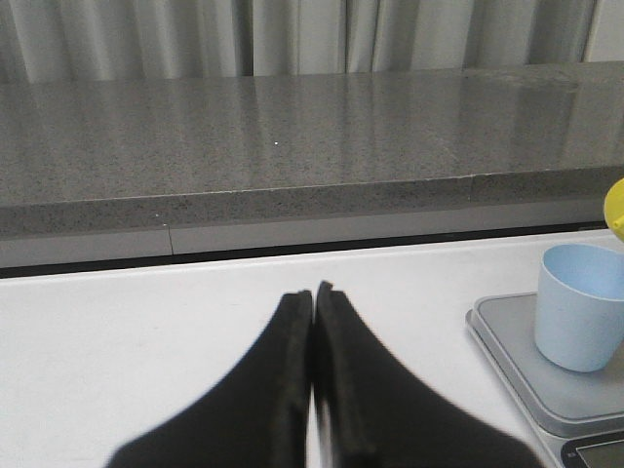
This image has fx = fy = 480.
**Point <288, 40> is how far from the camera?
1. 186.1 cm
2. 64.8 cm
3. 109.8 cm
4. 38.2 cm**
3. 109.8 cm

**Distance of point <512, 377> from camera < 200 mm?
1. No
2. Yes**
1. No

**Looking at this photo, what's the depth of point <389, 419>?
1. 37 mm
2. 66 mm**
2. 66 mm

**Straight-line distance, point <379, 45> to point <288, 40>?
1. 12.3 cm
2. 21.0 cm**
2. 21.0 cm

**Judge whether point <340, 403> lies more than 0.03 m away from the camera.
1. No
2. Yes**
2. Yes

